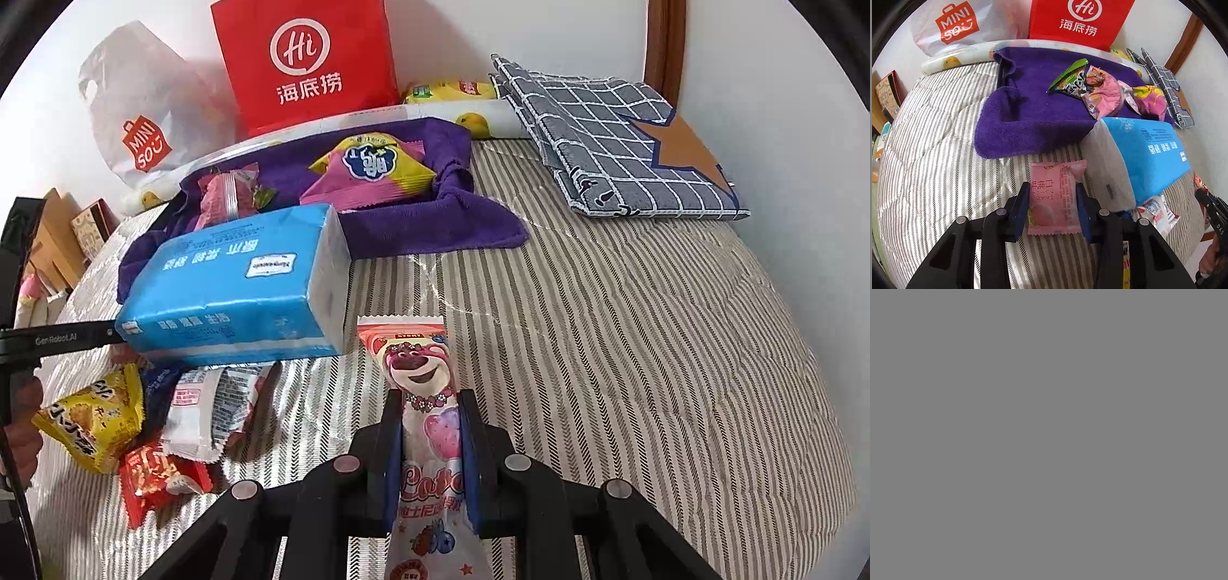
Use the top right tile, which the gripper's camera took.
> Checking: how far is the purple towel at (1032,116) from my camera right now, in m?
0.168 m
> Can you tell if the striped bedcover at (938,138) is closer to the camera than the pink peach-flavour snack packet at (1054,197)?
No
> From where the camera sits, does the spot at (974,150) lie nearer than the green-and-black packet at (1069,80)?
Yes
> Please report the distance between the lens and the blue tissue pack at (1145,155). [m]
0.104 m
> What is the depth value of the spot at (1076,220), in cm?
9.8 cm
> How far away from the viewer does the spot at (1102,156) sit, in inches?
4.9 in
